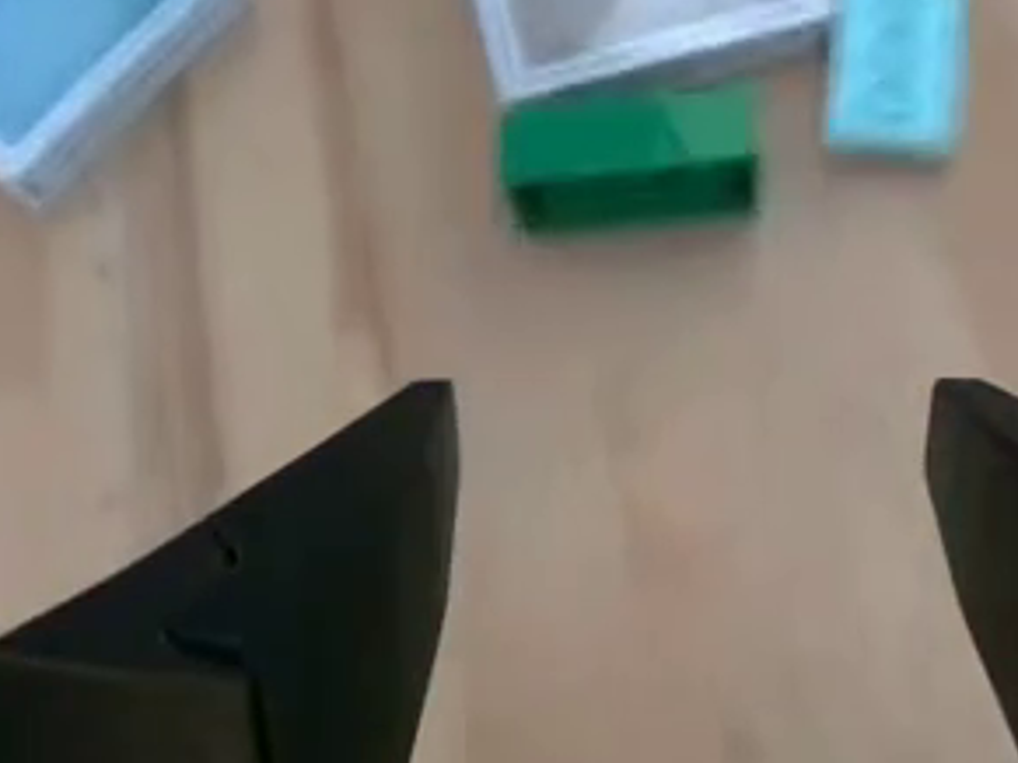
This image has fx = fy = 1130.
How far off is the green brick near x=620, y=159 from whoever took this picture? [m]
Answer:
0.272 metres
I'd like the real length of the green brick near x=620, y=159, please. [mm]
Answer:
62 millimetres
